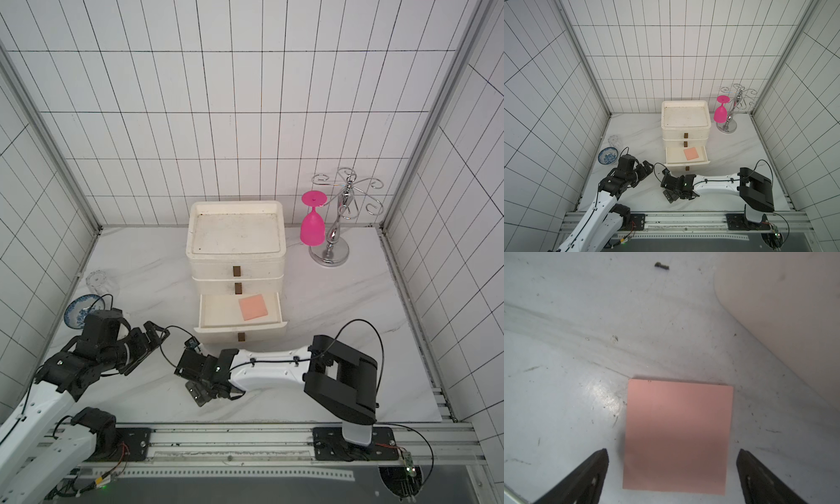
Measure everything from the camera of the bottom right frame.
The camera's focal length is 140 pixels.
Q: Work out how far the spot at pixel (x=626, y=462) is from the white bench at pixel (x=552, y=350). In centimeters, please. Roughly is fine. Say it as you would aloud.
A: nine centimetres
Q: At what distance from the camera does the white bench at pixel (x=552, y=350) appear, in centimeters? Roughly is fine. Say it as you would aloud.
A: ten centimetres
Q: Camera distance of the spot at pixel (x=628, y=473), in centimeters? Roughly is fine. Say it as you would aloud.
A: eleven centimetres
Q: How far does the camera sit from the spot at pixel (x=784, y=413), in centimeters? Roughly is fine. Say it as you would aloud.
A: eleven centimetres
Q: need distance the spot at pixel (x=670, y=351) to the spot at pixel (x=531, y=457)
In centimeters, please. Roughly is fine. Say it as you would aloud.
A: thirteen centimetres
